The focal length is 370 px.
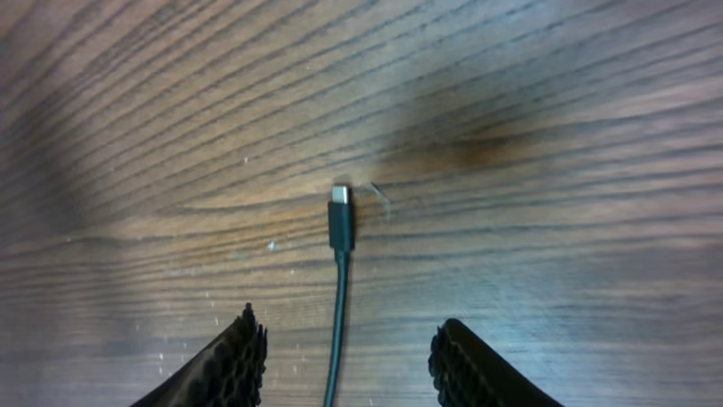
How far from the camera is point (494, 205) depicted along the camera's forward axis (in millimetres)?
140

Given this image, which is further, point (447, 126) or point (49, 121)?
point (49, 121)

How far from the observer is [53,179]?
20.6cm

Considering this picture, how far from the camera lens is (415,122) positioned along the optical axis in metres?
0.141

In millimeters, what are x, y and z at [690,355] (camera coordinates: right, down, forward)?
(121, 56, 133)

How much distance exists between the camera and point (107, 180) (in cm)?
19.4

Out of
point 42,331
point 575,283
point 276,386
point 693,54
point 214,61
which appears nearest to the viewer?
point 693,54

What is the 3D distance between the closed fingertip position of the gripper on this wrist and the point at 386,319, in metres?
0.074

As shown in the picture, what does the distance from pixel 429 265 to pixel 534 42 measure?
9.1 cm

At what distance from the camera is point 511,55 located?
0.126m

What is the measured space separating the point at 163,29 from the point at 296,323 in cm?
14.9

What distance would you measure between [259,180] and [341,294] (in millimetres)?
64

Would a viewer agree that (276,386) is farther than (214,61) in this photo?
Yes

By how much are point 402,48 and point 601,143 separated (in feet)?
0.252

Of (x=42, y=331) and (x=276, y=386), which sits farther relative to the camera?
(x=42, y=331)

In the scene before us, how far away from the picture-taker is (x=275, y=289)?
0.180 metres

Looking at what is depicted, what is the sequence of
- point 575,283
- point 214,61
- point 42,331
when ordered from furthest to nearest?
point 42,331, point 214,61, point 575,283

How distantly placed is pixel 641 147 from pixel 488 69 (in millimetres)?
57

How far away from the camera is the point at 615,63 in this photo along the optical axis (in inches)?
4.63

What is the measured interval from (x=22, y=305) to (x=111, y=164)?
0.465ft

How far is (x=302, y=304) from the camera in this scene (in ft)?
0.581

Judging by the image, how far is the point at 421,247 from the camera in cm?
15.2

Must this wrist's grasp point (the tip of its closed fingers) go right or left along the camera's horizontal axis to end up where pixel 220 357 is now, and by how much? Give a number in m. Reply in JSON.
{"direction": "left", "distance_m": 0.026}

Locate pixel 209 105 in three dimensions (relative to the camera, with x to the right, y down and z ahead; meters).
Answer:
(-0.067, -0.043, 0.165)

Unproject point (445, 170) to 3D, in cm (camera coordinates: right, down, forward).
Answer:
(3.4, -1.2, 14.2)

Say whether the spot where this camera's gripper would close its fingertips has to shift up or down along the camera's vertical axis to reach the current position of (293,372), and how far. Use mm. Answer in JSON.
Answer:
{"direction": "down", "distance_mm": 54}

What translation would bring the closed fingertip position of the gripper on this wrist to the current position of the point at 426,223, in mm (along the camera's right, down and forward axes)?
(28, -26, 55)
